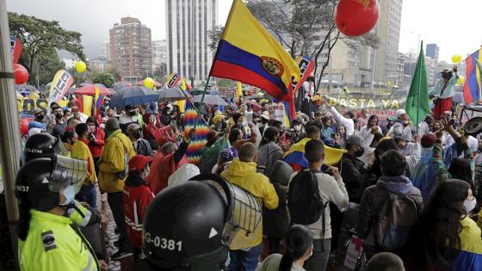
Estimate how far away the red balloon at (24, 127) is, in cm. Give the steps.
Opposite edges: (23, 118), (23, 135)
Actual size ≈ 32.3 cm
Size in the image = 135 - 118 = 17 px
Focal length ≈ 350 px
Distance from the camera = focal length · actual size / size in the image = 350 · 32.3 / 17 = 665.0 cm
